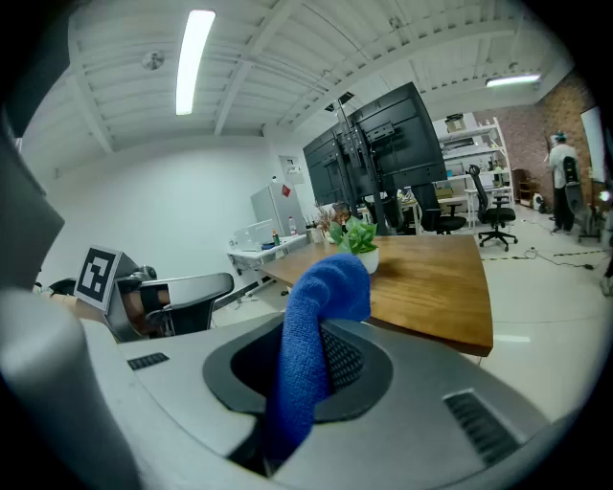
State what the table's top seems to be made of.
Wood, or a wood-like material.
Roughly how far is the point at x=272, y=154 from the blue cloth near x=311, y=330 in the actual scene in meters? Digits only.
2.89
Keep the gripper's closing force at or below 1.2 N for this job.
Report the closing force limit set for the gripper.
The gripper's closing force limit is 1.2 N.
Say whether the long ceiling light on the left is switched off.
No, the long ceiling light on the left is lit.
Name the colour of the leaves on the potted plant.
The leaves are green.
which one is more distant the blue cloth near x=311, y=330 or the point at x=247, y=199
point at x=247, y=199
